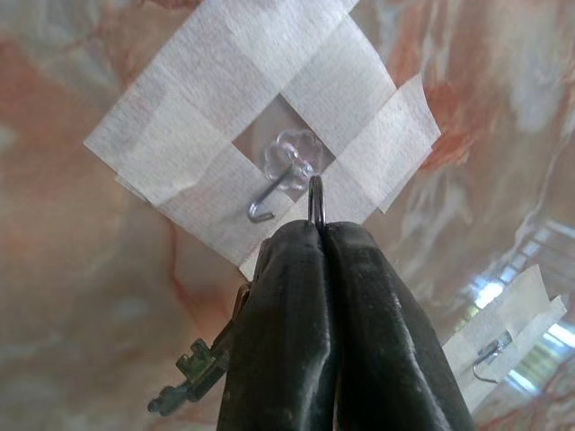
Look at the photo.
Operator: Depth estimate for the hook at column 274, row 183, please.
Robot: Close to 131 mm.
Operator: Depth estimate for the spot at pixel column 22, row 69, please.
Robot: Close to 91 mm.
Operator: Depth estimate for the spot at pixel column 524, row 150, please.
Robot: Close to 175 mm.
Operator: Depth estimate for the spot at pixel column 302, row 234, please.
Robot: Close to 86 mm.
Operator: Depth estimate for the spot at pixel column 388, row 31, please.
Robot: Close to 122 mm.
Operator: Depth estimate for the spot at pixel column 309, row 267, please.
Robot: Close to 69 mm.
